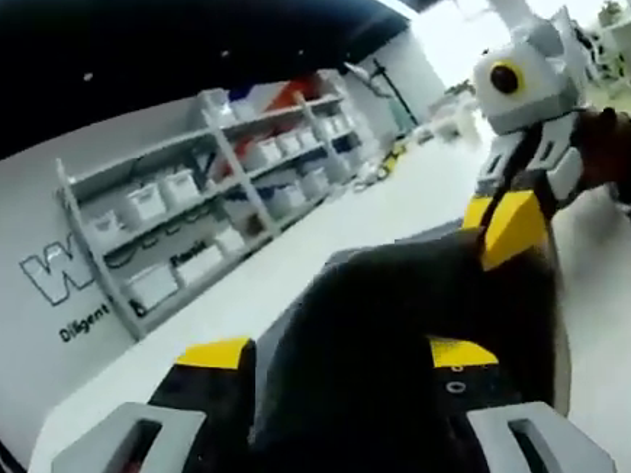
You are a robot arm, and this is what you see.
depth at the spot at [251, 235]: 3.30 m
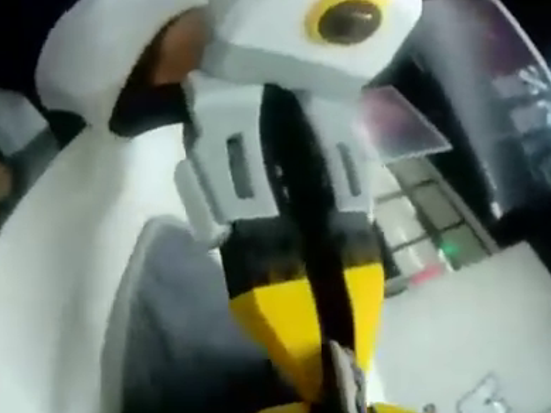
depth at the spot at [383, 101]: 0.72 m
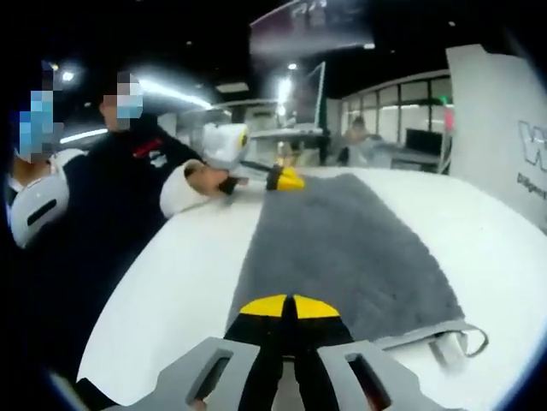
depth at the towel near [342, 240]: 0.19 m
